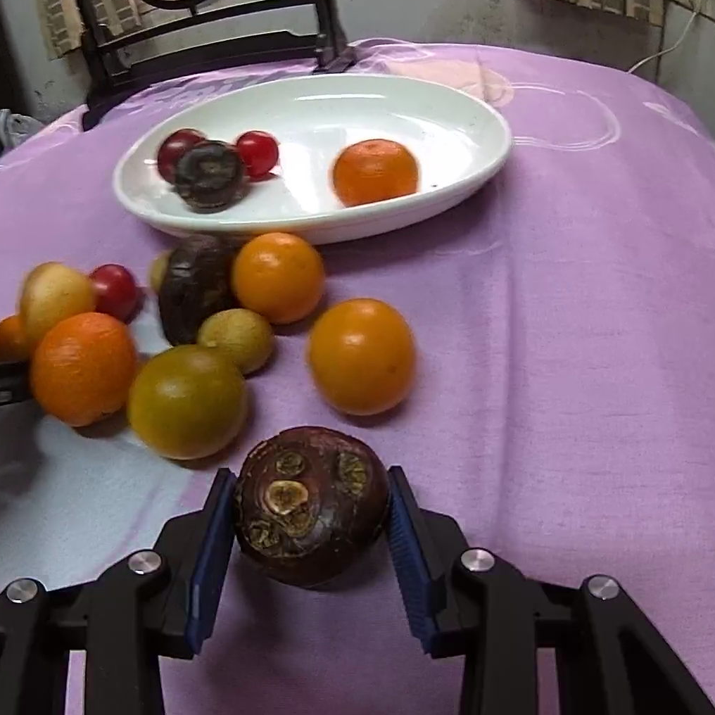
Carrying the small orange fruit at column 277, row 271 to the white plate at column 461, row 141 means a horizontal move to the right in the frame.
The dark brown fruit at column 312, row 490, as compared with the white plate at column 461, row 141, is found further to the left in the image.
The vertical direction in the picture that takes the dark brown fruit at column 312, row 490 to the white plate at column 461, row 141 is up.
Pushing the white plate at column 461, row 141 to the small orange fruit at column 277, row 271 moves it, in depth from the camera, closer
